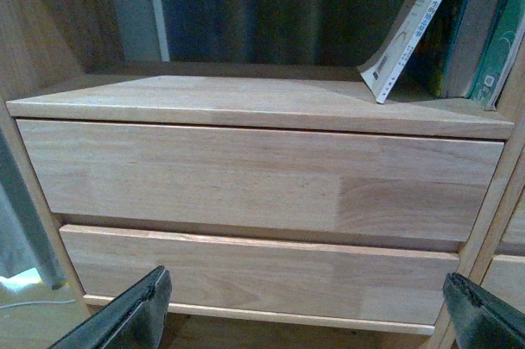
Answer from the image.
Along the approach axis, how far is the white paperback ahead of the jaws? The forward offset of the white paperback from the gripper's fingertips along the gripper's pointing direction is 37.3 cm.
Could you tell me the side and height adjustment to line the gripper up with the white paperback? The lateral and vertical move bringing the gripper in line with the white paperback is 12.1 cm right and 0.5 cm up.
